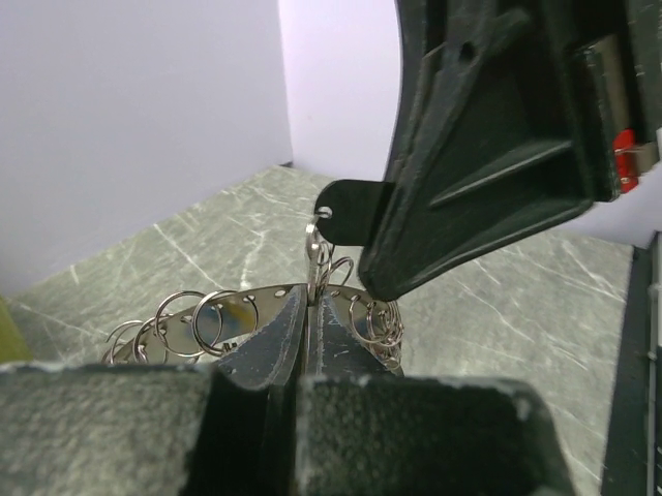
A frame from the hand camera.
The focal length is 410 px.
Input: How far is the black key at 347,212 from where the picture was taken? Measure in centimeters.
Output: roughly 13.6 centimetres
Input: Find how much deeper the surface at 184,213 is than the surface at 342,345 in this image. Measure in centimeters.
Output: roughly 66.3 centimetres
Input: The surface at 360,142 is how far from the camera? Measure in centimeters.
Output: roughly 83.9 centimetres
Input: Say how far the black key at 347,212 is from the surface at 360,142. Measure in centimeters.
Output: roughly 73.6 centimetres
Input: How much distance separates the camera from the surface at 34,102? Measure in centimeters.
Output: roughly 52.8 centimetres
